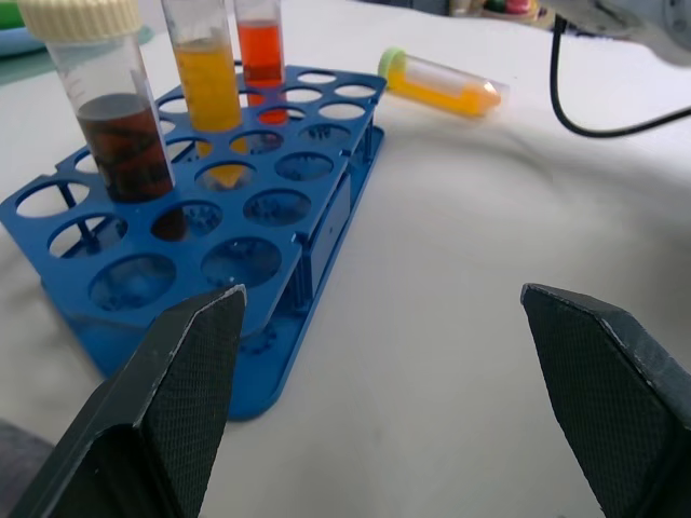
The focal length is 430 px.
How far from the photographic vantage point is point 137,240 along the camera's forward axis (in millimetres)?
168

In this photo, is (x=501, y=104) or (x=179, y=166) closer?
(x=179, y=166)

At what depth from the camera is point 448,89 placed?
1.202ft

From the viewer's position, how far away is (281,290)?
14.7 cm

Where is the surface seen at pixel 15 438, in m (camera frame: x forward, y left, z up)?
(0.133, 0.105, -0.057)

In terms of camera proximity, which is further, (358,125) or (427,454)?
(358,125)

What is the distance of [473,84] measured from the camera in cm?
36.0

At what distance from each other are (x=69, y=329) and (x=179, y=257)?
0.07 m

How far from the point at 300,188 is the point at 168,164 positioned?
6.0cm

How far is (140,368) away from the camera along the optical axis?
64mm

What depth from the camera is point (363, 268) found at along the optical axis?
0.22 m

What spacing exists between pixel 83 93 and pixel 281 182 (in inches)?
3.27

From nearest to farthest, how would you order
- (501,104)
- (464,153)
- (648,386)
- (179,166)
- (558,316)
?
1. (648,386)
2. (558,316)
3. (179,166)
4. (464,153)
5. (501,104)

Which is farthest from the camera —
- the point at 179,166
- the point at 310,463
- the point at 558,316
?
the point at 179,166

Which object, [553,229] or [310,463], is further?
[553,229]

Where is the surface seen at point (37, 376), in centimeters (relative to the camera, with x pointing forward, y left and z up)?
(17.0, 12.5, -4.7)

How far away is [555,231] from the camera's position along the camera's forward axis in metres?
0.24

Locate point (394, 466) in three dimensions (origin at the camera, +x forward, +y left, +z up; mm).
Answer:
(145, -17, -71)

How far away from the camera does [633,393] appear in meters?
0.06

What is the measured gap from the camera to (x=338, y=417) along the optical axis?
15.9cm

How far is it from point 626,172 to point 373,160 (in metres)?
0.18

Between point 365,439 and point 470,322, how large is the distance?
74 mm

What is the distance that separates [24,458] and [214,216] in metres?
0.11
